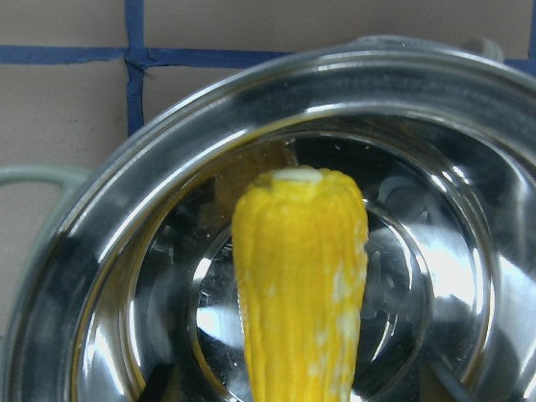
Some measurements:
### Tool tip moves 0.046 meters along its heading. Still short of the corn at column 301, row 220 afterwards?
no

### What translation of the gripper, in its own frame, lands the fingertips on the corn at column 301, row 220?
right: 0.003 meters, up: 0.055 meters and forward: 0.020 meters

